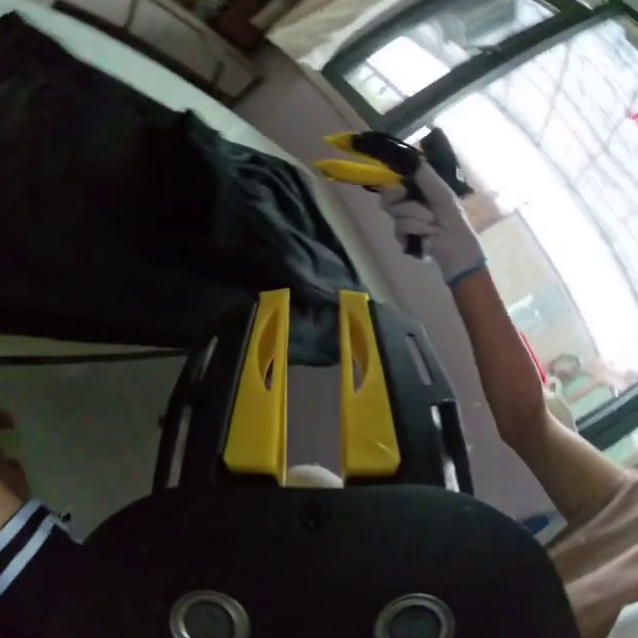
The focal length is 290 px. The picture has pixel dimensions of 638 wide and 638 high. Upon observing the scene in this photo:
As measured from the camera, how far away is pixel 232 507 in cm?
4.9

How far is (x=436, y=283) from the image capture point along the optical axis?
2.468 feet

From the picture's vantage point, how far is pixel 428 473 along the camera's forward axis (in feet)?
0.195

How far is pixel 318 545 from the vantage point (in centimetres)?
4.4

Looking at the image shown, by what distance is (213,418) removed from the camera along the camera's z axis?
72 mm

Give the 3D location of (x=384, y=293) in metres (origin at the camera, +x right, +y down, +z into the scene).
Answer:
(0.187, -0.069, 0.791)

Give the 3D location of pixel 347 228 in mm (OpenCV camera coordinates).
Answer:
(84, -268, 819)

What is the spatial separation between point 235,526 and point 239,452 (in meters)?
0.020

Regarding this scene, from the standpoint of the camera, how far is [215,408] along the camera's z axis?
0.243 feet

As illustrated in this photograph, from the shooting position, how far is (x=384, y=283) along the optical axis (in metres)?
0.821

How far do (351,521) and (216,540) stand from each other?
2.6cm

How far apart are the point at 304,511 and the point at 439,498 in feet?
0.089

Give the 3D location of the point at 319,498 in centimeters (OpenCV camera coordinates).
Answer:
(0.0, 3.6, 5.1)

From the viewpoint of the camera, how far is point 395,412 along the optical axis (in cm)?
7.3

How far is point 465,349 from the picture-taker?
2.353 ft
